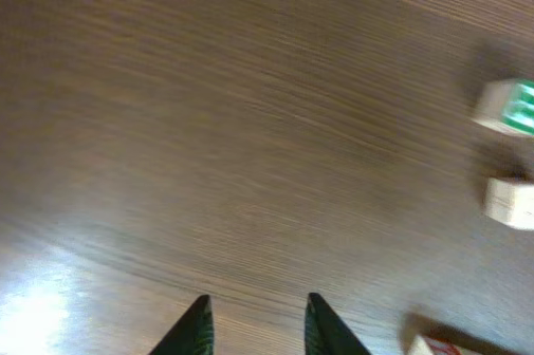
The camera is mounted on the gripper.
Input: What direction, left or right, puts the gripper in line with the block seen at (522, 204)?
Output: right
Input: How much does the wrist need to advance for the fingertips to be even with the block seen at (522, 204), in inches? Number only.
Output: 5.5
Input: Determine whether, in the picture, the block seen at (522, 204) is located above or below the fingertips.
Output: above
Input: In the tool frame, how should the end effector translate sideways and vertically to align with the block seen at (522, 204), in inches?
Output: right by 7.2, then down by 1.6
